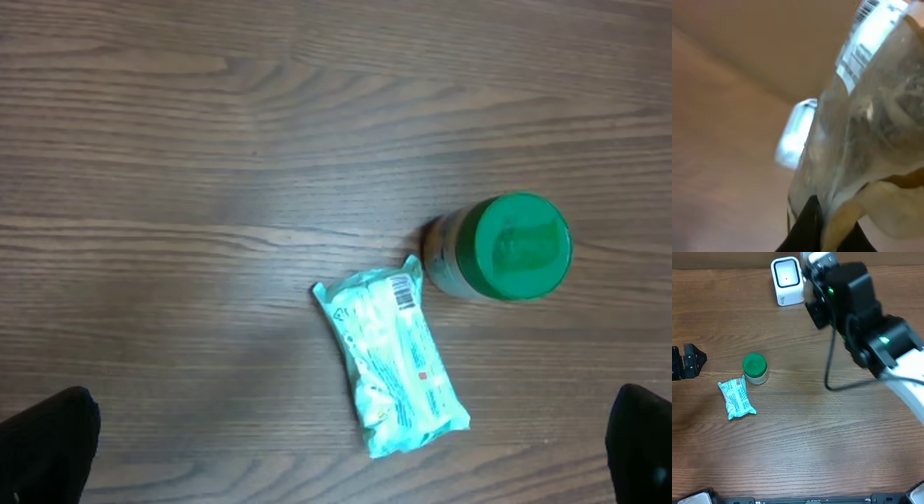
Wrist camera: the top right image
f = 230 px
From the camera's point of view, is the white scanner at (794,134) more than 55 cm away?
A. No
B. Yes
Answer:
A. No
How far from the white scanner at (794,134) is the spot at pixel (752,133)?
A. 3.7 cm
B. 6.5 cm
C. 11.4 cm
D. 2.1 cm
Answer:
C. 11.4 cm
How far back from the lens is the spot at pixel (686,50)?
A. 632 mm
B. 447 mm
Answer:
A. 632 mm
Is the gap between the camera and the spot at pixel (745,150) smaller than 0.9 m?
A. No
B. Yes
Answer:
B. Yes
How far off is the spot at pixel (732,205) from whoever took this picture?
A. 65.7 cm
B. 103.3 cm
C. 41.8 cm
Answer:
C. 41.8 cm
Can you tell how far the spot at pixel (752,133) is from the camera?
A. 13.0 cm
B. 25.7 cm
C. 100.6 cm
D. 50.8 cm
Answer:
D. 50.8 cm
